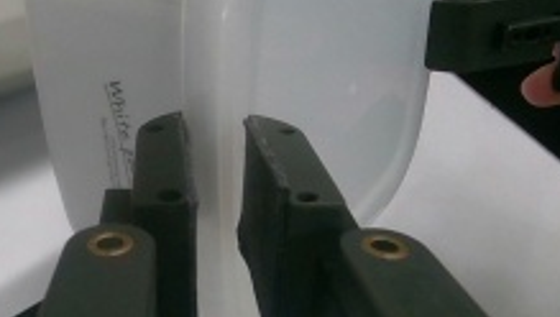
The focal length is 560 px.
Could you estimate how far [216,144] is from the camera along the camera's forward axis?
0.117 meters

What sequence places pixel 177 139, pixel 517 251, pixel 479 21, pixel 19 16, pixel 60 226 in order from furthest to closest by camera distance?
pixel 517 251 > pixel 19 16 > pixel 60 226 > pixel 479 21 > pixel 177 139

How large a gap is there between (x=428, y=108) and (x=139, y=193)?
422 millimetres

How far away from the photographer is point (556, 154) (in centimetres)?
55.1

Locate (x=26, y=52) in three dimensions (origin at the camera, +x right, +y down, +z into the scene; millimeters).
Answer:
(-124, -53, 257)

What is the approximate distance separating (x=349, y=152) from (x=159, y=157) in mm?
118

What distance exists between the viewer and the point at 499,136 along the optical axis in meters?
0.512

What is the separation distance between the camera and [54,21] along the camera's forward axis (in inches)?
5.61

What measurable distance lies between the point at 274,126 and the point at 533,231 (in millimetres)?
374

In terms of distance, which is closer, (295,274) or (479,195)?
(295,274)

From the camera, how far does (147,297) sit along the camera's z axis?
62 mm

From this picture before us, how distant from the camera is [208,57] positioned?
0.111 meters

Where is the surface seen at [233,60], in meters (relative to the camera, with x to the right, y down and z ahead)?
(-0.010, -0.020, 0.114)

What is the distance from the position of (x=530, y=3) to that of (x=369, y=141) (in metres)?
0.066

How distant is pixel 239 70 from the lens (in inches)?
4.60

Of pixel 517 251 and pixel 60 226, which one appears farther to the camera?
pixel 517 251

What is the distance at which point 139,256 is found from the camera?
7.0 cm

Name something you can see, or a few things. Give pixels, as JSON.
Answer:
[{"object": "tub", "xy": [303, 24]}]
